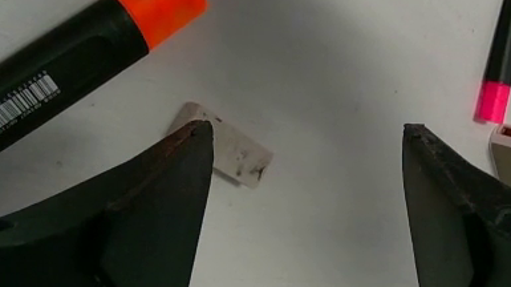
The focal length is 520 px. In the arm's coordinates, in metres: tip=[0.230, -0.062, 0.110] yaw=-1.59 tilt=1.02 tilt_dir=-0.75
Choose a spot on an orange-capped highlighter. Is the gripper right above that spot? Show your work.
Orange-capped highlighter: pixel (64, 64)
Where the gripper would land: (135, 82)
Offset right in the picture ≈ -0.032 m
Offset up in the picture ≈ 0.013 m
Picture right, in the arm's axes = (cos(yaw), sin(yaw)) = (cos(-1.59), sin(-1.59)) = (-0.019, -1.000)
Picture up, in the arm's axes = (-sin(yaw), cos(yaw)) = (1.000, -0.019)
Move = offset right × picture right + offset up × picture up = -0.032 × (-0.019, -1.000) + 0.013 × (1.000, -0.019) = (0.014, 0.032) m
New position = tip + move = (0.230, -0.062) + (0.014, 0.032) = (0.244, -0.030) m
Distance to move = √(0.014² + 0.032²) = 0.035 m
Lined up (within 0.02 m)? 0.035 ≥ 0.02, so no
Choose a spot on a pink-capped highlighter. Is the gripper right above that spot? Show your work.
Pink-capped highlighter: pixel (495, 93)
Where the gripper would land: (135, 82)
Offset right in the picture ≈ 0.297 m
Offset up in the picture ≈ -0.053 m
Picture right, in the arm's axes = (cos(yaw), sin(yaw)) = (cos(-1.59), sin(-1.59)) = (-0.019, -1.000)
Picture up, in the arm's axes = (-sin(yaw), cos(yaw)) = (1.000, -0.019)
Move = offset right × picture right + offset up × picture up = 0.297 × (-0.019, -1.000) + (-0.053) × (1.000, -0.019) = (-0.059, -0.296) m
New position = tip + move = (0.230, -0.062) + (-0.059, -0.296) = (0.171, -0.358) m
Distance to move = √((-0.059)² + (-0.296)²) = 0.302 m
Lined up (within 0.02 m)? 0.302 ≥ 0.02, so no
